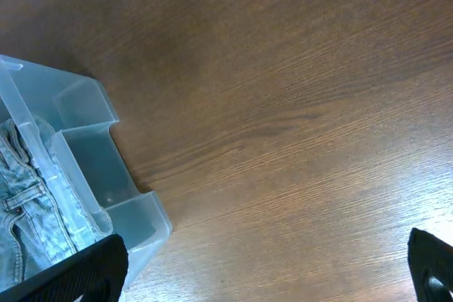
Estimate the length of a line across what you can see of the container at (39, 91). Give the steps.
Real size ≈ 25.9 cm
Opposite edges: (6, 56), (159, 247)
Apparent size = √((159 - 6)² + (247 - 56)²) = 245 px
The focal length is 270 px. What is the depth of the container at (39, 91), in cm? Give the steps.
Distance from the camera = focal length × real size / apparent size = 270 × 25.9 / 245 = 28.5 cm
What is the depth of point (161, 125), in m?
0.352
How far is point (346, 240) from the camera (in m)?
0.327
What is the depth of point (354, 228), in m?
0.323
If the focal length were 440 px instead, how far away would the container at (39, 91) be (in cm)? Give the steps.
Distance from the camera = focal length × real size / apparent size = 440 × 25.9 / 245 = 46.5 cm
